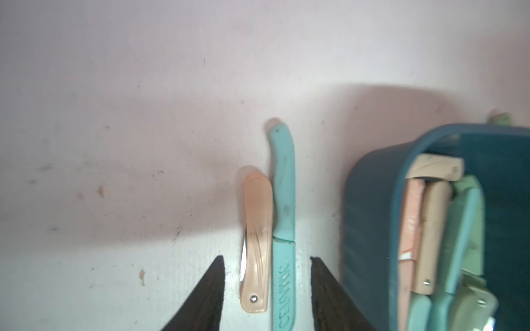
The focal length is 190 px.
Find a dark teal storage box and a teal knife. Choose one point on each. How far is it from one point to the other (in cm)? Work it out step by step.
Dark teal storage box: pixel (368, 238), depth ≈ 12.0 cm
Teal knife: pixel (284, 269), depth ≈ 14.6 cm
Offset in the image plane ≈ 6.2 cm
Depth offset = 14.6 - 12.0 = 2.6 cm
Total distance = sqrt(offset in the image plane^2 + depth offset^2) = sqrt(6.2^2 + 2.6^2) = 6.7 cm
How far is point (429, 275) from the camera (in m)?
0.166
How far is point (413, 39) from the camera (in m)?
0.181
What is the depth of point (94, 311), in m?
0.126
